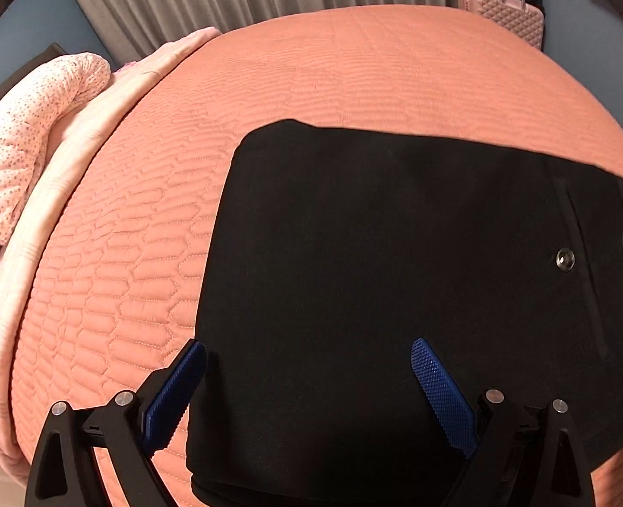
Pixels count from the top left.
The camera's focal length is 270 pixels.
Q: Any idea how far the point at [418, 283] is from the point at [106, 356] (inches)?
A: roughly 9.1 in
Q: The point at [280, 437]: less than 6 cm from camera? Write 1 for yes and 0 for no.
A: 0
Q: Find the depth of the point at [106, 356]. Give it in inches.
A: roughly 6.2 in
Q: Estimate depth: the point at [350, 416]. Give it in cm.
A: roughly 10.7 cm
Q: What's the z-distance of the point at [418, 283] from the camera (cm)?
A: roughly 12.9 cm
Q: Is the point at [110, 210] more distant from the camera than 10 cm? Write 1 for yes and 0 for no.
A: 1
